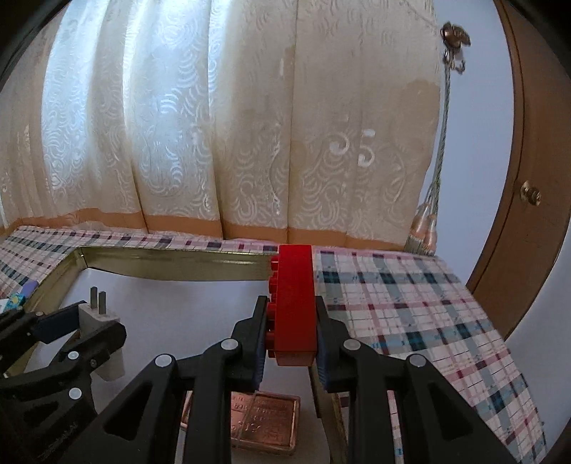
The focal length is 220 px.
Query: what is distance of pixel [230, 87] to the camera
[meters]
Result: 0.223
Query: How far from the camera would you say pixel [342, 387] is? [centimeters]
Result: 6.6
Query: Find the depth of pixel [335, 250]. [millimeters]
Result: 329
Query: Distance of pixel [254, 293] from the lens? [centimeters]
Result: 21.7
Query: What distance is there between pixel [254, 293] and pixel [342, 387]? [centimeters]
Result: 16.1
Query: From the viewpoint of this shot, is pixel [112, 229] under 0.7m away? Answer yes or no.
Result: yes
